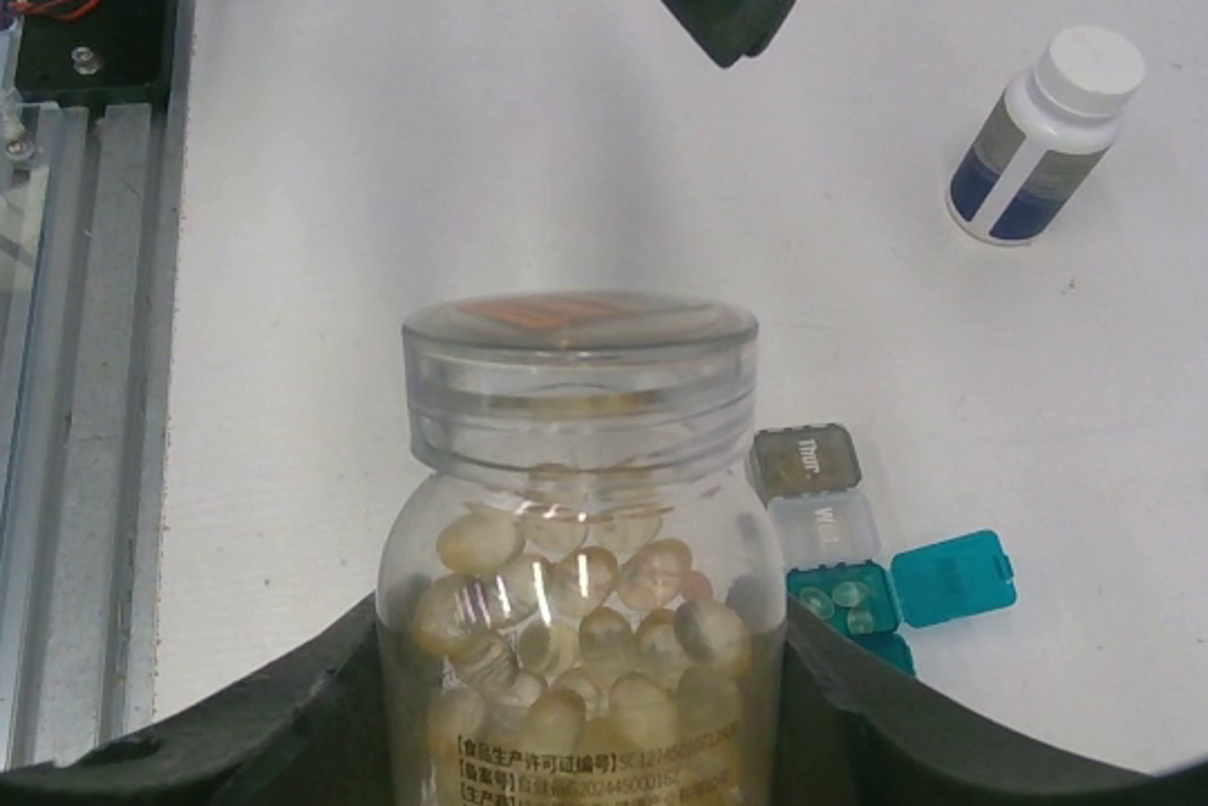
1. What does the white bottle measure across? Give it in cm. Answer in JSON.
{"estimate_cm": 4.8}
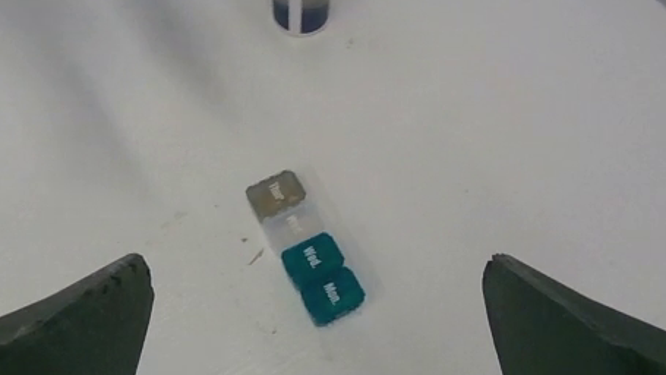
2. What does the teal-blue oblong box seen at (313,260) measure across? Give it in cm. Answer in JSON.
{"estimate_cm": 2.8}
